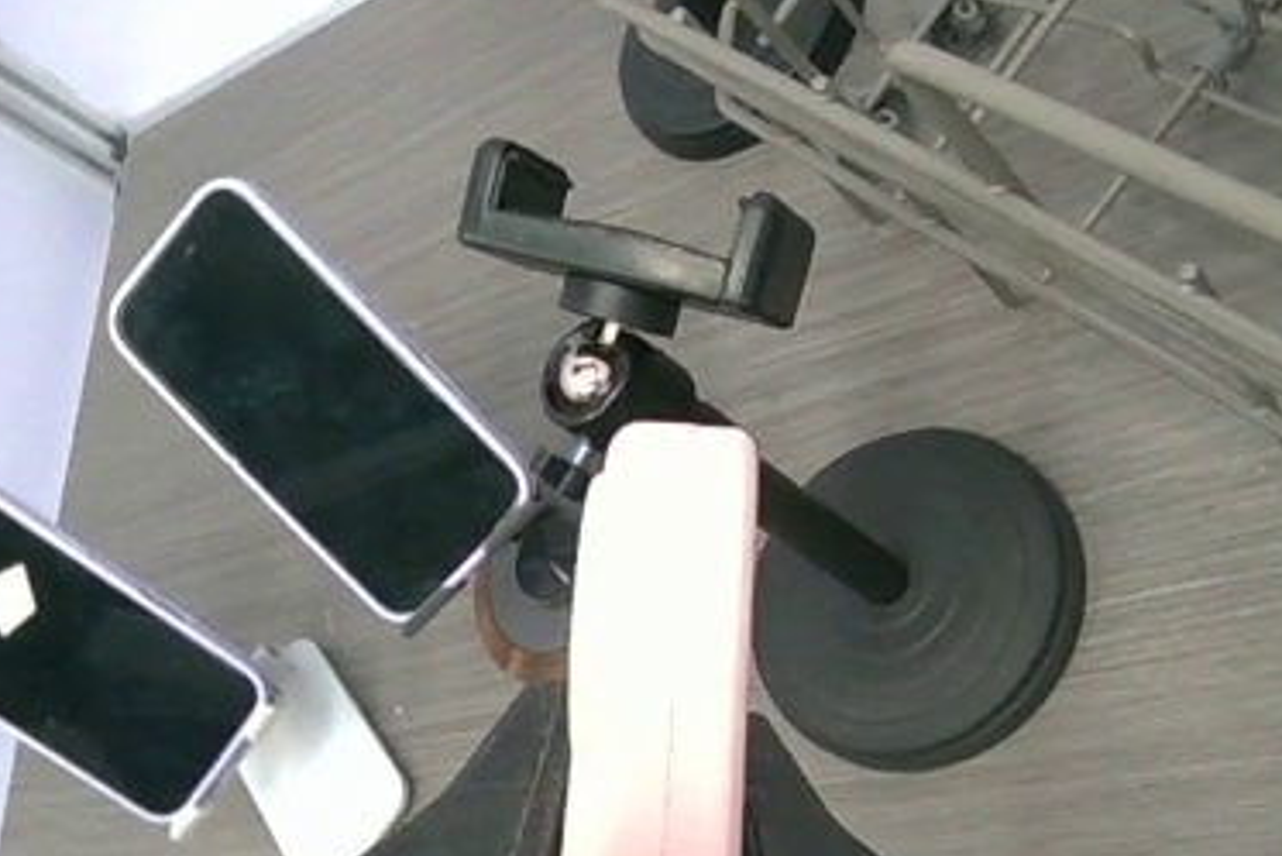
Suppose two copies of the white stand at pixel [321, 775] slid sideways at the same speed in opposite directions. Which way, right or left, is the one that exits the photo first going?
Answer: left
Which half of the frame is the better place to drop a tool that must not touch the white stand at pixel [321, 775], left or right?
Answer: right
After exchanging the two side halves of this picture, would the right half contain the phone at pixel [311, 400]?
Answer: yes
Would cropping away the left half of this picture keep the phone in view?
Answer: no
